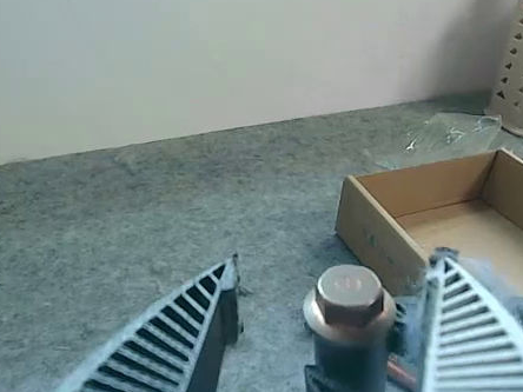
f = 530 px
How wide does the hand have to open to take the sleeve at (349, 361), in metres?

0.019 metres.

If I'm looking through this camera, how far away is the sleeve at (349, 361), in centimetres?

12.2 centimetres.

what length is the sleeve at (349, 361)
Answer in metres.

0.028 metres.

